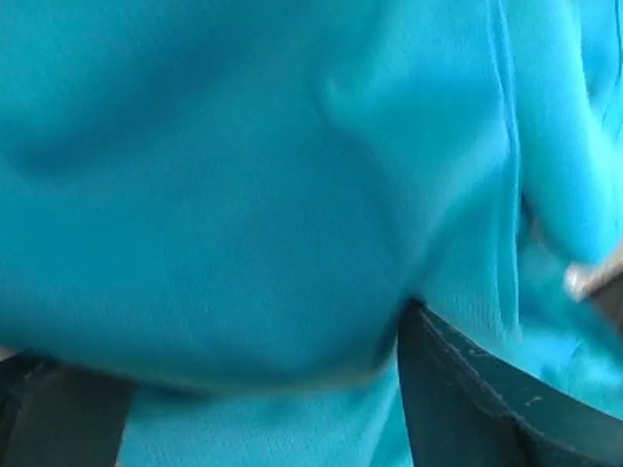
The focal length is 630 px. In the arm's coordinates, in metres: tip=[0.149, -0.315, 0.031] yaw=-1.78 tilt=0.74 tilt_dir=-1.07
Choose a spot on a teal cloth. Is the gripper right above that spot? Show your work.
Teal cloth: at (155, 116)
Where the gripper would land: (265, 312)
Gap right in the image ~ -0.023 m
Gap up in the image ~ 0.049 m
Image right, in the arm's axes = (cos(yaw), sin(yaw)) = (cos(-1.78), sin(-1.78)) = (-0.208, -0.978)
Image up, in the arm's axes = (-sin(yaw), cos(yaw)) = (0.978, -0.208)
Move = gap right * image right + gap up * image up = -0.023 * (-0.208, -0.978) + 0.049 * (0.978, -0.208) = (0.053, 0.012) m
Goal = tip + move = (0.149, -0.315) + (0.053, 0.012) = (0.202, -0.303) m
Distance to move = sqrt(0.053**2 + 0.012**2) = 0.054 m
Lined up (within 0.02 m)? 0.054 >= 0.02, so no
